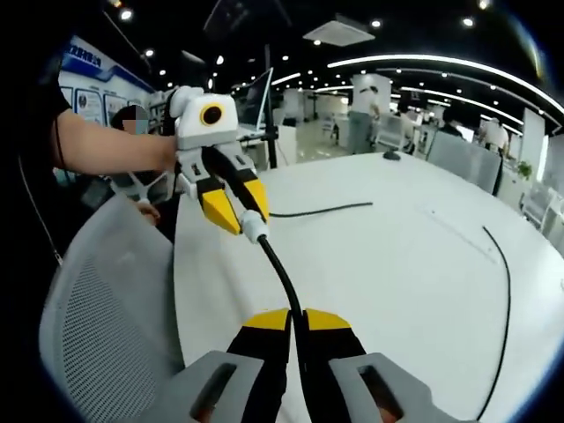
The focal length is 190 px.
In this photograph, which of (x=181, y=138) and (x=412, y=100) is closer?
(x=181, y=138)

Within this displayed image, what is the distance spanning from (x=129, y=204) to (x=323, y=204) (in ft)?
1.434

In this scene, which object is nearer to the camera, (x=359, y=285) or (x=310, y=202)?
(x=359, y=285)

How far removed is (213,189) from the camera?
16.7 centimetres

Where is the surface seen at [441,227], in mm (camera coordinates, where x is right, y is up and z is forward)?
(364, -21, 334)

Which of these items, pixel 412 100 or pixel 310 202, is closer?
pixel 310 202

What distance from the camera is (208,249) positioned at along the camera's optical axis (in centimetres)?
32.6

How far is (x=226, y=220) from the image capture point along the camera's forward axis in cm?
15.6

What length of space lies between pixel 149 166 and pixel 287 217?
0.298 metres

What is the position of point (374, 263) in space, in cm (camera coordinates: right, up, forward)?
(14.0, -7.3, 27.8)

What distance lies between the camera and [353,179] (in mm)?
579

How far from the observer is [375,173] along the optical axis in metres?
0.631

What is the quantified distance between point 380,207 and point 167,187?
160.1 centimetres

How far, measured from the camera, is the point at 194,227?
1.284ft

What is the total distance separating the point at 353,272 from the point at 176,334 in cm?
28.7

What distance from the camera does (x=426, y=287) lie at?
0.711 ft

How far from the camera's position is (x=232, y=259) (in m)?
0.305

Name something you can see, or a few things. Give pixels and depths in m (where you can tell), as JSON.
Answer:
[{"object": "cable", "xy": [280, 274]}, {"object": "gland", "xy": [254, 229], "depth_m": 0.152}]
